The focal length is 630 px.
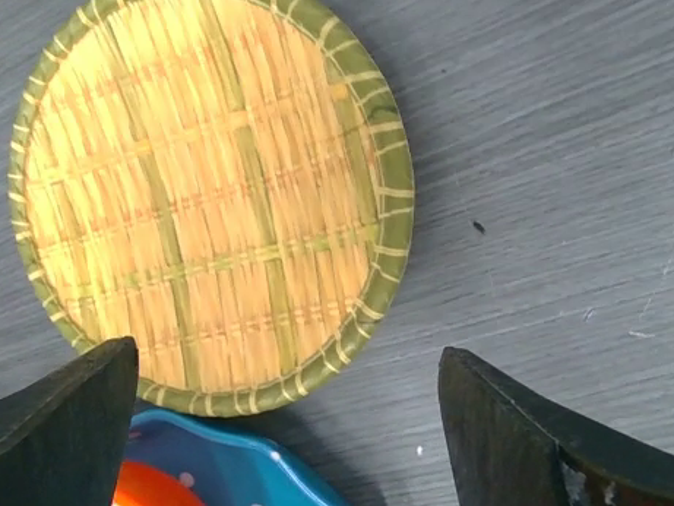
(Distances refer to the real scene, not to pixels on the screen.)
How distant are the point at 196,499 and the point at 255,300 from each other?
0.273 ft

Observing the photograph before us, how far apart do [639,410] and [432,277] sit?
90mm

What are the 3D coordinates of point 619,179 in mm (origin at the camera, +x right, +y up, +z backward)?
(98, 25, -228)

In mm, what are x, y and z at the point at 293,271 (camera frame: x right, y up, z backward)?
(-18, -7, -253)

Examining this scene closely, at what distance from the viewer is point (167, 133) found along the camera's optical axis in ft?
0.86

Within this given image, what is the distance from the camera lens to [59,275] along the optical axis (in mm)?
277

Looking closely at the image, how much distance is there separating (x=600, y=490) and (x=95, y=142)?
248 mm

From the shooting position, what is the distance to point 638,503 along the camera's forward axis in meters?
0.07

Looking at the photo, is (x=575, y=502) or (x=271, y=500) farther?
(x=271, y=500)

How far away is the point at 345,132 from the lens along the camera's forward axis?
0.772 feet

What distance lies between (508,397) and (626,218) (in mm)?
145

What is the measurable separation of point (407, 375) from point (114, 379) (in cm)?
15.0

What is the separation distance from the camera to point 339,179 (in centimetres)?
24.0

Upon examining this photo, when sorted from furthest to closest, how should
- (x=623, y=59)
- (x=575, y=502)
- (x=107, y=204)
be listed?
(x=107, y=204)
(x=623, y=59)
(x=575, y=502)

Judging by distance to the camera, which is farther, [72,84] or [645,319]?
[72,84]

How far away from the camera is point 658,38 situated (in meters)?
0.22

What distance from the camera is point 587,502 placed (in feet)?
0.25

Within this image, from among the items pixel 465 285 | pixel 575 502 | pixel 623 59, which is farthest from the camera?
pixel 465 285

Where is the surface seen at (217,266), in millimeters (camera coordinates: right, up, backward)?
(-51, -6, -265)

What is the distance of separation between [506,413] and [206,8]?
0.20 meters

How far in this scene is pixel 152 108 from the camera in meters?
0.26

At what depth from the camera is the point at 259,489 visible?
0.903ft
